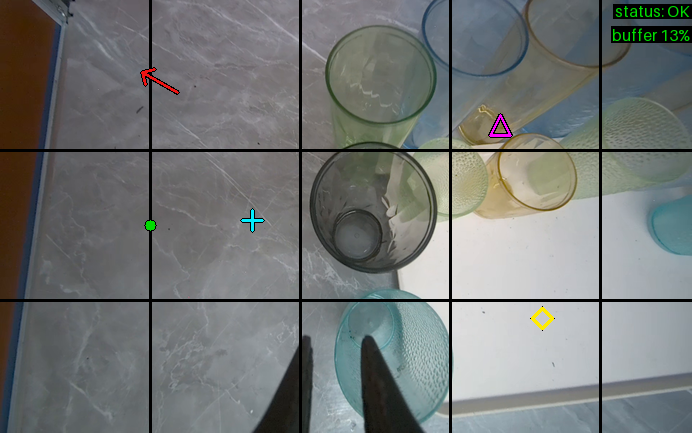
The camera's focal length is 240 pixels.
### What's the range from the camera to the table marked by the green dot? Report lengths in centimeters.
It's roughly 29.6cm from the lens.

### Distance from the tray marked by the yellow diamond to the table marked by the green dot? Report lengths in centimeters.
About 46.9cm.

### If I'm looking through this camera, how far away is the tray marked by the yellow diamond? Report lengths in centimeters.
27.1cm.

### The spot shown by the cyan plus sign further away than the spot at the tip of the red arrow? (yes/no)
No.

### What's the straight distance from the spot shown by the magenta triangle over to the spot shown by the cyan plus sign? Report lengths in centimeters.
I get 30.5cm.

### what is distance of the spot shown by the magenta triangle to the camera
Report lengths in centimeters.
About 27.3cm.

